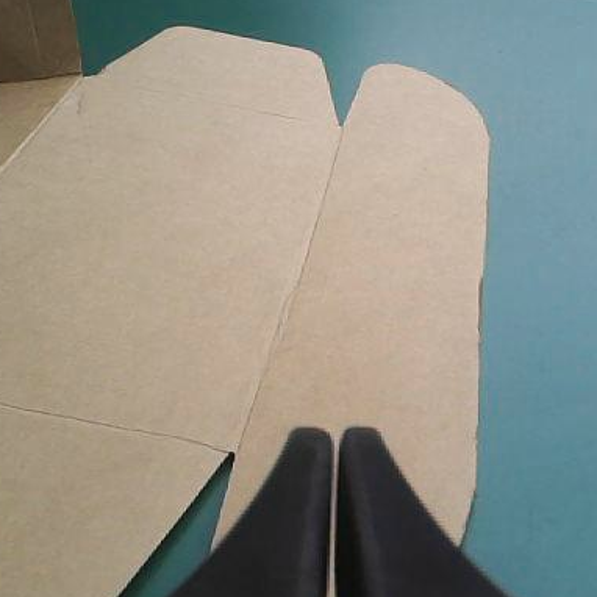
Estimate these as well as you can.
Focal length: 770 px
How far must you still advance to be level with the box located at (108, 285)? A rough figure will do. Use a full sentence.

The forward distance from the fingertips along the gripper's pointing direction to the box located at (108, 285) is 27 centimetres.

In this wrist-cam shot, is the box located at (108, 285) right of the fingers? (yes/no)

No.

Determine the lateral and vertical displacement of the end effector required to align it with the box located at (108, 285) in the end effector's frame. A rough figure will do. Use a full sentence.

The sideways and vertical offset from the gripper's axis to the box located at (108, 285) is 11 centimetres to the left and 7 centimetres down.

